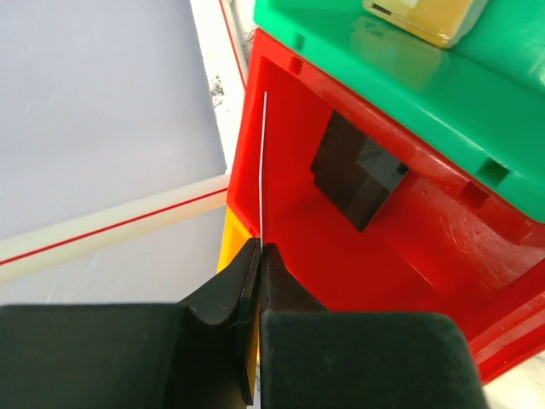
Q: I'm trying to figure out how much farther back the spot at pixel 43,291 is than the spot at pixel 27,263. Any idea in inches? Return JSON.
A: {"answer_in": 5.9}
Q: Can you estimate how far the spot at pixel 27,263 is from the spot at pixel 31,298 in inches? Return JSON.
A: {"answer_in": 7.4}
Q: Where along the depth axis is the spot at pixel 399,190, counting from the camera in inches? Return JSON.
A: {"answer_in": 8.2}
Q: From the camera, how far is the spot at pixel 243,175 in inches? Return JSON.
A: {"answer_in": 8.5}
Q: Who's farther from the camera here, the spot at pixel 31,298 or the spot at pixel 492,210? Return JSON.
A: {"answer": "spot at pixel 31,298"}
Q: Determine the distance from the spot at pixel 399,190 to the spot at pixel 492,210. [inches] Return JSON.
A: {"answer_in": 4.5}
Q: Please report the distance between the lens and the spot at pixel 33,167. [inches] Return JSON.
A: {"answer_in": 12.9}
